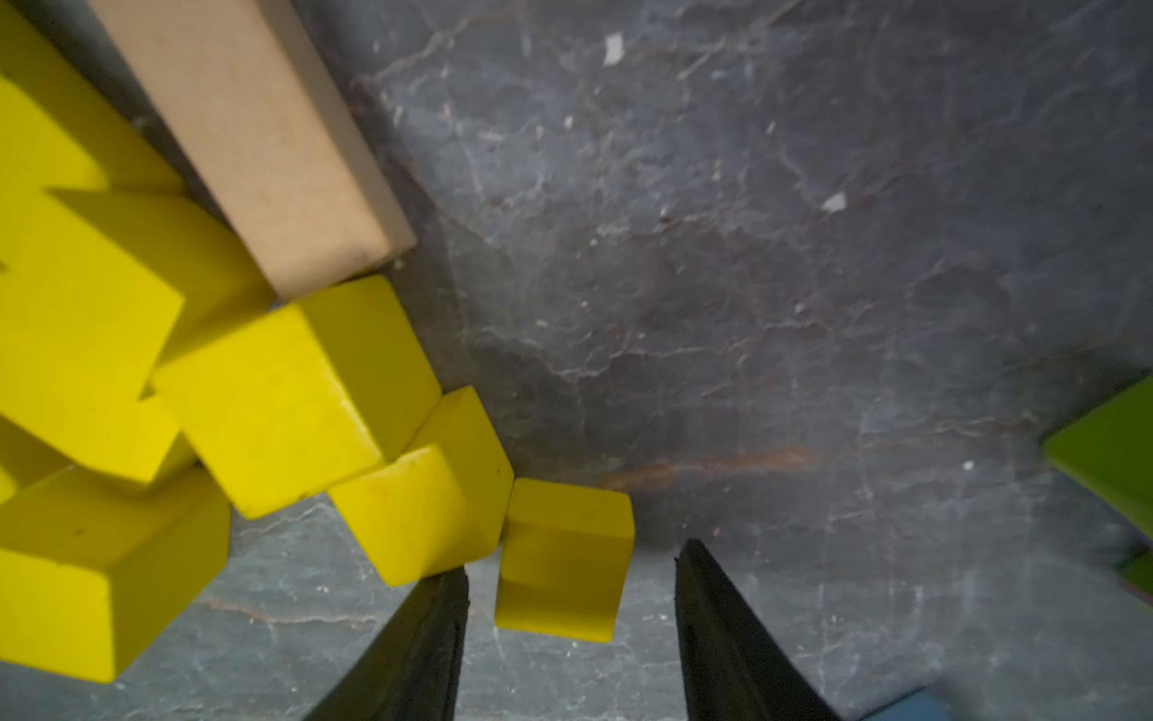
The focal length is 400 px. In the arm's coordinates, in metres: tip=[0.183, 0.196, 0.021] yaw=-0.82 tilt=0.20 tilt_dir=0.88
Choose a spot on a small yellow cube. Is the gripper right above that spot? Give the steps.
Small yellow cube: at (110, 559)
Where the gripper would land: (569, 579)
Error right in the picture ≈ -0.094 m
Error up in the picture ≈ 0.012 m
Picture right, in the arm's axes = (cos(yaw), sin(yaw)) = (cos(-0.82), sin(-0.82)) = (0.682, -0.731)
Picture up, in the arm's axes = (-sin(yaw), cos(yaw)) = (0.731, 0.682)
Move = error right × picture right + error up × picture up = -0.094 × (0.682, -0.731) + 0.012 × (0.731, 0.682) = (-0.055, 0.077) m
Target = tip + move = (0.183, 0.196) + (-0.055, 0.077) = (0.128, 0.273) m
Length of the move = √((-0.055)² + 0.077²) = 0.095 m
Lined up (within 0.02 m)? 0.095 ≥ 0.02, so no
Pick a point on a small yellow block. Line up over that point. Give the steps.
Small yellow block: at (570, 532)
Where the gripper would land: (569, 579)
Error right in the picture ≈ 0.000 m
Error up in the picture ≈ 0.013 m
Picture right, in the arm's axes = (cos(yaw), sin(yaw)) = (cos(-0.82), sin(-0.82)) = (0.682, -0.731)
Picture up, in the arm's axes = (-sin(yaw), cos(yaw)) = (0.731, 0.682)
Move = error right × picture right + error up × picture up = 0.000 × (0.682, -0.731) + 0.013 × (0.731, 0.682) = (0.010, 0.009) m
Target = tip + move = (0.183, 0.196) + (0.010, 0.009) = (0.193, 0.205) m
Length of the move = √(0.010² + 0.009²) = 0.013 m
Lined up already (within 0.02 m)? 0.013 < 0.02, so yes
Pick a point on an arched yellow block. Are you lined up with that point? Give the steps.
Arched yellow block: at (130, 279)
Where the gripper would land: (569, 579)
Error right in the picture ≈ -0.075 m
Error up in the picture ≈ 0.066 m
Picture right, in the arm's axes = (cos(yaw), sin(yaw)) = (cos(-0.82), sin(-0.82)) = (0.682, -0.731)
Picture up, in the arm's axes = (-sin(yaw), cos(yaw)) = (0.731, 0.682)
Move = error right × picture right + error up × picture up = -0.075 × (0.682, -0.731) + 0.066 × (0.731, 0.682) = (-0.003, 0.100) m
Target = tip + move = (0.183, 0.196) + (-0.003, 0.100) = (0.180, 0.296) m
Length of the move = √((-0.003)² + 0.100²) = 0.100 m
Lined up (within 0.02 m)? 0.100 ≥ 0.02, so no
